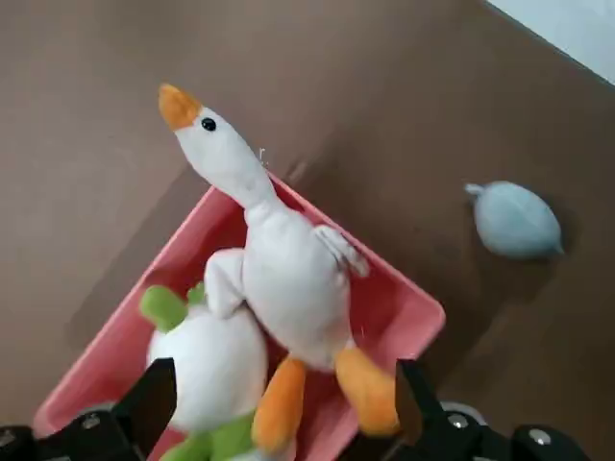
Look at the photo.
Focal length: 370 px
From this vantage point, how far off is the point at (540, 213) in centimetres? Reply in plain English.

Looking through the camera, the point at (540, 213) is about 36.7cm away.

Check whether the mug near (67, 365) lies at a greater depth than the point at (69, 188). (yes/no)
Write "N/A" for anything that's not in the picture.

N/A

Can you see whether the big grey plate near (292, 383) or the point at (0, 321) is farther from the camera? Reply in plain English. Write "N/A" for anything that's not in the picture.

N/A

